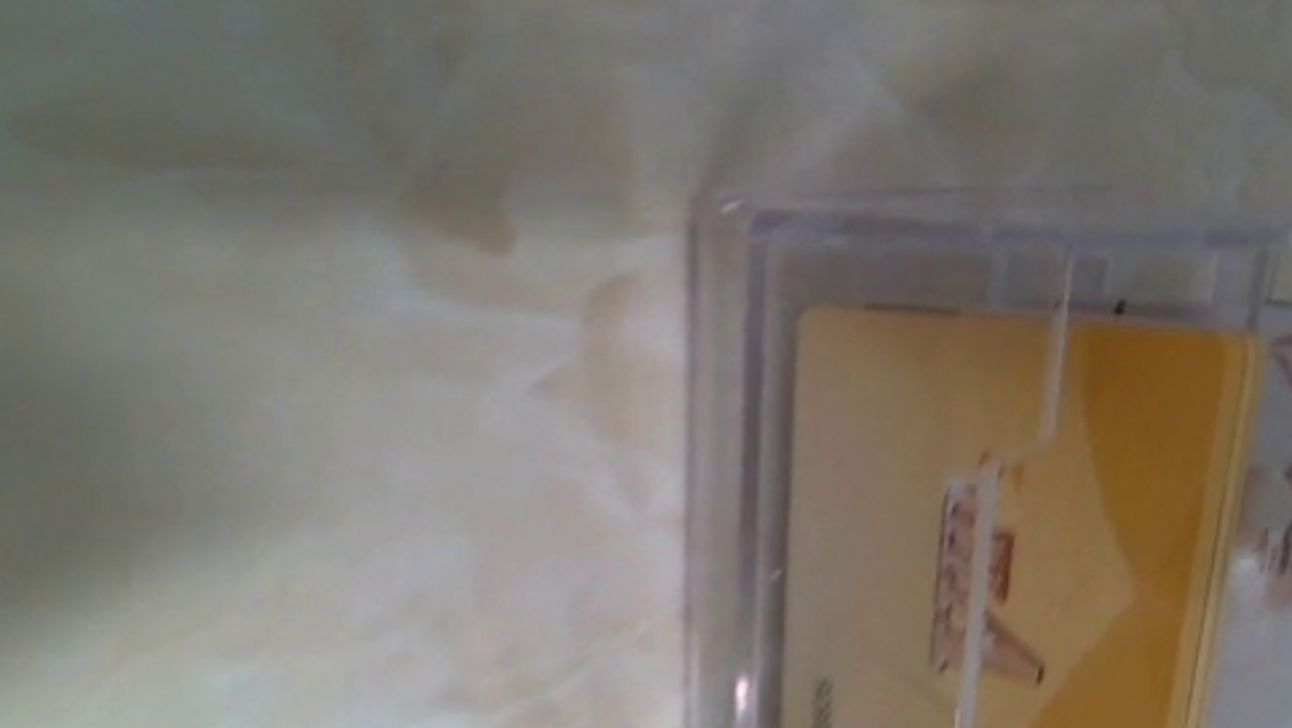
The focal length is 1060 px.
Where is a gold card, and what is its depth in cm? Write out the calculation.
Pixel: (1114, 515)
Edges: (787, 591), (1215, 612)
Apparent size = sqrt((1215 - 787)^2 + (612 - 591)^2) = 429 px
True size ≈ 5.8 cm
Distance from the camera = focal length * true size / apparent size = 1060 * 5.8 / 429 = 14.3 cm
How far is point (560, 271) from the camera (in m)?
0.131
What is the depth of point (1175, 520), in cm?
13.2
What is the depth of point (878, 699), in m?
0.155
